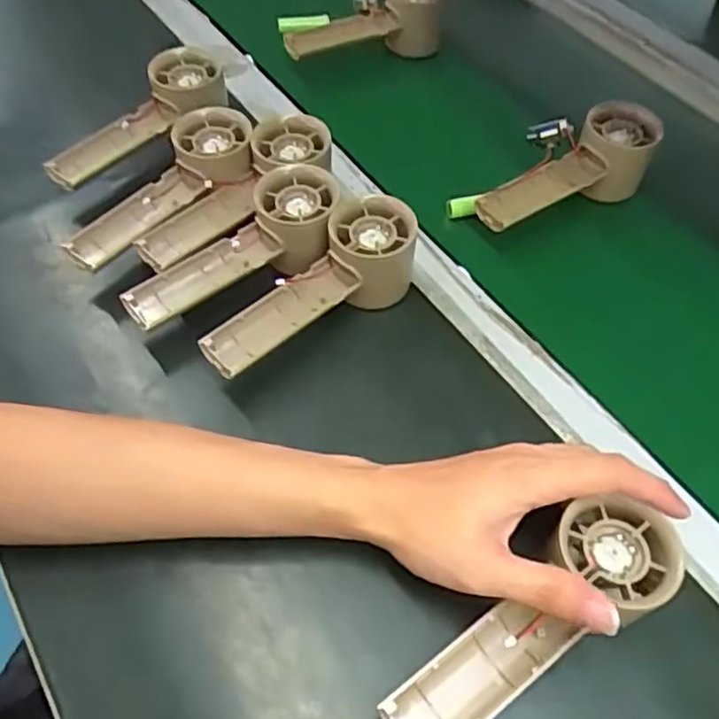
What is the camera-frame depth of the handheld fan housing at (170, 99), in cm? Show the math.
Edges: (43, 166), (222, 68)
Real size across the view ≈ 15.7 cm
Size in pixels = √((222 − 43)² + (166 − 68)²) = 204 px
Focal length ≈ 670 px
Distance from the camera = focal length × real size ÷ size in pixels = 670 × 15.7 ÷ 204 = 51.6 cm
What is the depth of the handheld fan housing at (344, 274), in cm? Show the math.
Edges: (225, 378), (406, 204)
Real size across the view ≈ 16.1 cm
Size in pixels = √((406 − 225)² + (378 − 204)²) = 251 px
Distance from the camera = focal length × real size ÷ size in pixels = 670 × 16.1 ÷ 251 = 43.0 cm
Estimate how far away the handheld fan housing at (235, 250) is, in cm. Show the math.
Edges: (142, 330), (330, 173)
Real size across the view ≈ 16.4 cm
Size in pixels = √((330 − 142)² + (330 − 173)²) = 245 px
Distance from the camera = focal length × real size ÷ size in pixels = 670 × 16.4 ÷ 245 = 44.8 cm
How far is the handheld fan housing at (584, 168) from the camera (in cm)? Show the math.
Edges: (493, 232), (649, 110)
Real size across the view ≈ 15.1 cm
Size in pixels = √((649 − 493)² + (232 − 110)²) = 198 px
Distance from the camera = focal length × real size ÷ size in pixels = 670 × 15.1 ÷ 198 = 51.1 cm
